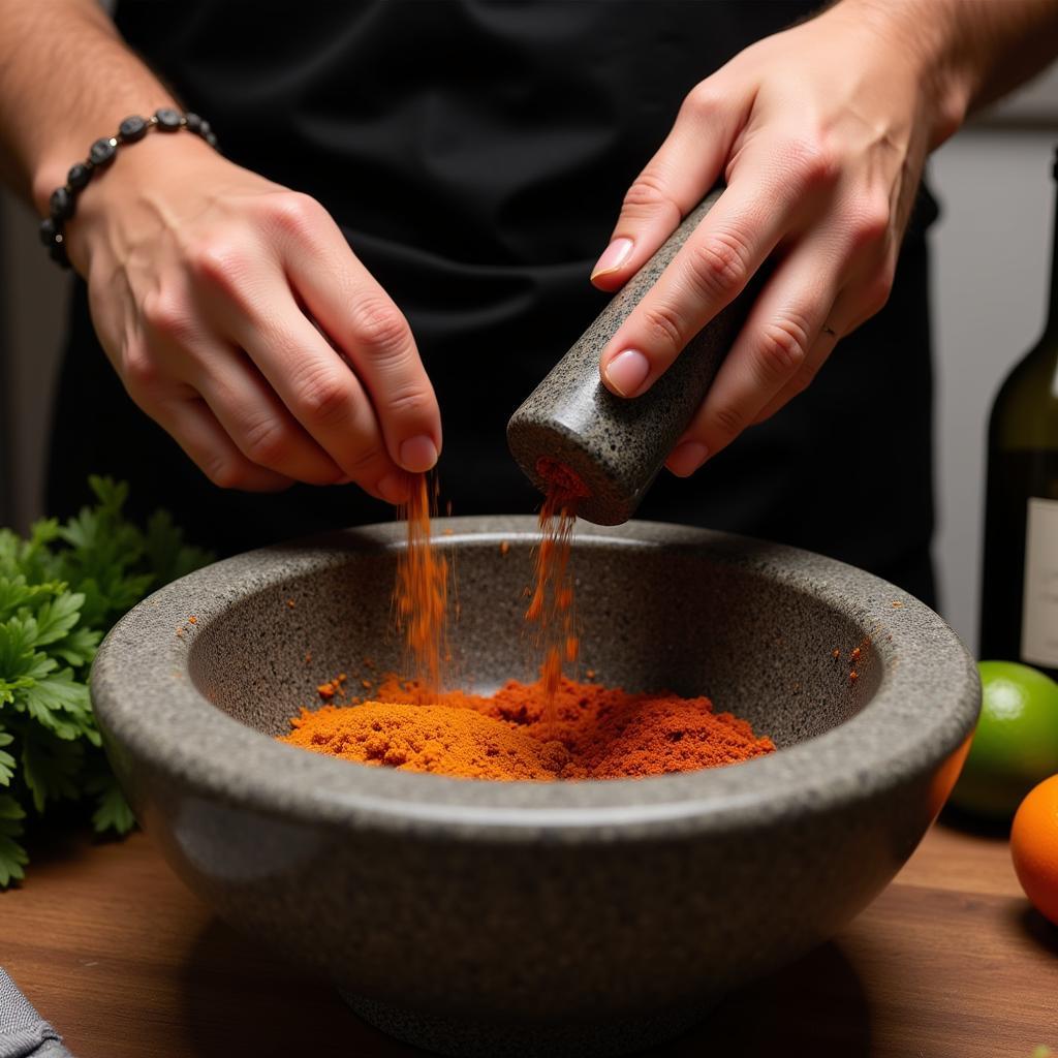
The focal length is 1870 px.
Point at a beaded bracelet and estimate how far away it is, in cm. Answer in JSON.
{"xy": [101, 162], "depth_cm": 65.7}
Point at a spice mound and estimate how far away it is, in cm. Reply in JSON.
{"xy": [529, 733], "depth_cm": 62.1}
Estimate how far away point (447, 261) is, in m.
0.74
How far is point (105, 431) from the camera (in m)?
0.83
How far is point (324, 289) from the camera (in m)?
0.60
